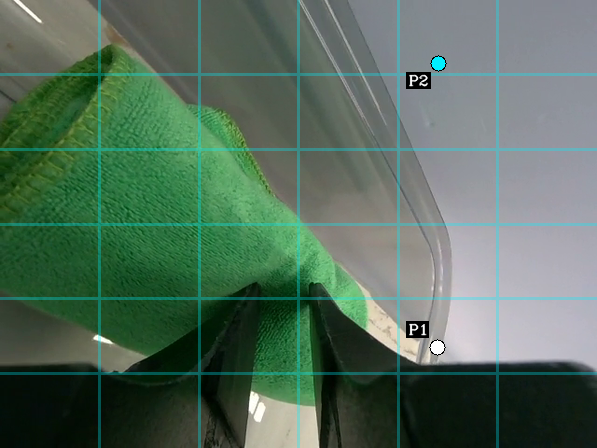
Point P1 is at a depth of 213 millimetres.
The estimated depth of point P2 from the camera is 139 millimetres.
